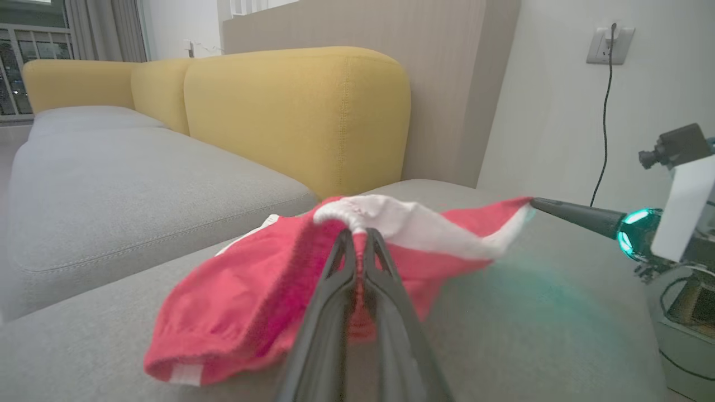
Query: Taking the point at x=646, y=386 as the closer one, how much farther is the point at x=386, y=162? Reply in plain English.
Result: Just about 0.579 metres.
Query: Could you estimate how far the point at x=628, y=382 is from the camera? Reply in plain English.
Result: Around 0.213 metres.
Query: What's the distance from my viewpoint to the point at x=489, y=388? Reply in plain English.
Result: I'd say 0.196 metres.
Query: From this vantage point, how far off is the point at x=159, y=107? Reply in plain English.
Result: Approximately 1.601 metres.
Query: Estimate the camera's range to the point at x=237, y=220. Reply in plain English.
Result: 0.535 metres, roughly.
Query: How much is the distance from the point at x=159, y=107 to the point at x=646, y=386? Reply in plain English.
Result: About 2.091 metres, straight-line.
Query: From where this photo was taken, how far away is the point at x=473, y=25? Reply in plain English.
Result: Close to 0.667 metres.
